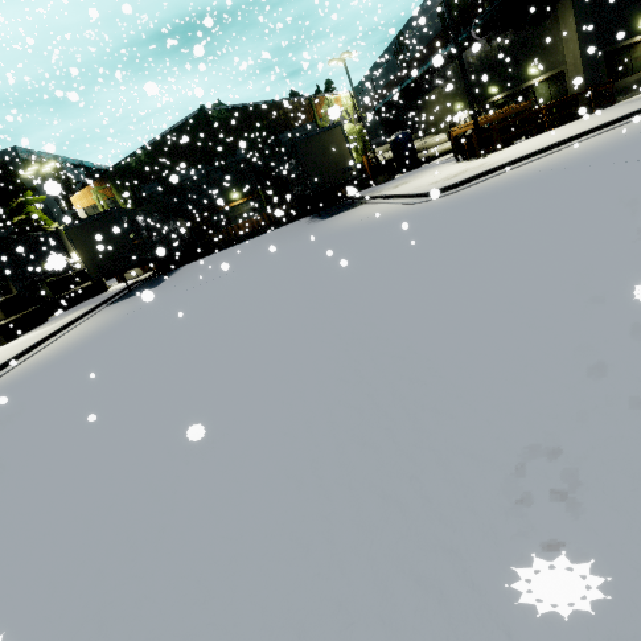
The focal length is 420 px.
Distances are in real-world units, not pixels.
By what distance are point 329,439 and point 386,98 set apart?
4671cm

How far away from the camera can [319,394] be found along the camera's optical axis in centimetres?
444

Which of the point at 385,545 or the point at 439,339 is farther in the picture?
the point at 439,339

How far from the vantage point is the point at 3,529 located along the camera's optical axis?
175 inches

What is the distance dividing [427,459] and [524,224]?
6.03 meters

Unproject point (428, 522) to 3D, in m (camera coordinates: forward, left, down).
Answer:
(2.43, -0.64, 1.17)

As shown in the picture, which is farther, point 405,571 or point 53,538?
point 53,538

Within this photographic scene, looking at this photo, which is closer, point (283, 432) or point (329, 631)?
point (329, 631)

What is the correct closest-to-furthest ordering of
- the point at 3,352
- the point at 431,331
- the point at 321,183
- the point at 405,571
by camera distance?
1. the point at 405,571
2. the point at 431,331
3. the point at 3,352
4. the point at 321,183

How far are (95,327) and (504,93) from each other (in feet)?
89.3

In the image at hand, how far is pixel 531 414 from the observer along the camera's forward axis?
289 centimetres

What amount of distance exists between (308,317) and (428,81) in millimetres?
36627

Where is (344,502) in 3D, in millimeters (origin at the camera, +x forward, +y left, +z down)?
(2861, -171, 1229)

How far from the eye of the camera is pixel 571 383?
300 cm

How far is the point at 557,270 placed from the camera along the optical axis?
16.3ft

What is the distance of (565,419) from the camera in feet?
8.91

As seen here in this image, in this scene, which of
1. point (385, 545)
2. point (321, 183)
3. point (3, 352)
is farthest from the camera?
point (321, 183)

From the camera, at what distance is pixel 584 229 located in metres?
5.95

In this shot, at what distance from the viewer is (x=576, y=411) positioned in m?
2.74

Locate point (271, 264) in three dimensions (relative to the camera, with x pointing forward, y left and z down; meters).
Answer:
(14.45, 1.60, -1.89)

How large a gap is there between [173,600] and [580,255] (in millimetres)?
5467

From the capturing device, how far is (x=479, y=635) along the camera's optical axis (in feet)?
5.88

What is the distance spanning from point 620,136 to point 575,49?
36.8ft
